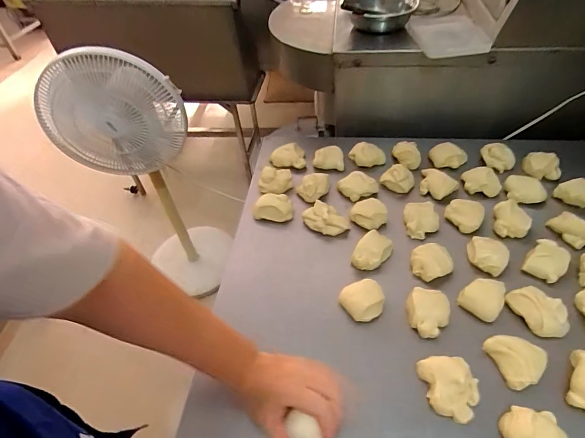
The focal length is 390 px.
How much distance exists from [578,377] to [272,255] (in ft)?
1.483

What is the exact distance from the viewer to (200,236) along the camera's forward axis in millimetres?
1705

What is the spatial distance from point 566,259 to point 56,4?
5.699 feet

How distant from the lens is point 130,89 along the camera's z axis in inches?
40.95

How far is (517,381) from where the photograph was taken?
45.2 cm

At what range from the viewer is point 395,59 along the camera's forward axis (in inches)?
30.14

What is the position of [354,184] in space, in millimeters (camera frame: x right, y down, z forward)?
(115, -64, 706)

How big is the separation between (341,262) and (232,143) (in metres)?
1.657

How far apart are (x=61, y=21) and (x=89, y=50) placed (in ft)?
2.251

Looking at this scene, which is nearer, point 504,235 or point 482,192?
point 504,235

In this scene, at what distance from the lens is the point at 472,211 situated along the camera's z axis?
0.639 meters

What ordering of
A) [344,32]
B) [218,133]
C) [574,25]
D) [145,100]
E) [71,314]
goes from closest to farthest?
1. [71,314]
2. [574,25]
3. [344,32]
4. [145,100]
5. [218,133]

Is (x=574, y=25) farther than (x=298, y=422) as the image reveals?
Yes

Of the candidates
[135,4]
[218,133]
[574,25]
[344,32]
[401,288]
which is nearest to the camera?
[401,288]

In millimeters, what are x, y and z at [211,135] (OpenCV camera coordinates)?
(-447, -471, 2213)

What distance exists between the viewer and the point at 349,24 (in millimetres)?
840

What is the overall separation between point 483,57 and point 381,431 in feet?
2.240

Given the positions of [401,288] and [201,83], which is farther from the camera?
[201,83]

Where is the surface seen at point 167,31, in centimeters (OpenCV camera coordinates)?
(-43.5, -66.1, 140.2)

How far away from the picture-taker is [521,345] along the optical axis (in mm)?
462

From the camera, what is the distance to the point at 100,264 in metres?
0.354

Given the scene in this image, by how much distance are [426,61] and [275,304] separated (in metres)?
0.544

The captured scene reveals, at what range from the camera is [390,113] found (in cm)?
93.7
